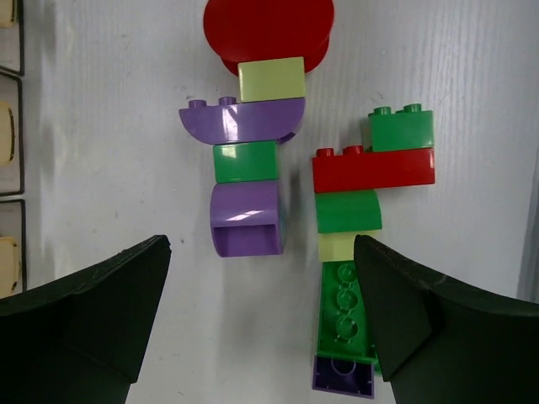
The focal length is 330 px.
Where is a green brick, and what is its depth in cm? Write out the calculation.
Position in the image: (242, 162)
Edge pixels: (215, 164), (276, 159)
Size in the image = sqrt((276 - 215)**2 + (164 - 159)**2) = 61 px
Actual size ~ 3.1 cm
Distance from the camera = focal length * actual size / size in the image = 330 * 3.1 / 61 = 16.8 cm
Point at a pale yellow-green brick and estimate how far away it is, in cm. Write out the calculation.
Position in the image: (266, 80)
Edge pixels: (240, 82), (304, 76)
Size in the image = sqrt((304 - 240)**2 + (82 - 76)**2) = 64 px
Actual size ~ 3.1 cm
Distance from the camera = focal length * actual size / size in the image = 330 * 3.1 / 64 = 16.0 cm
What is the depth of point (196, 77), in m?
0.208
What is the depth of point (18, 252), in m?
0.224
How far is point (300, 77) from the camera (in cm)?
15.8
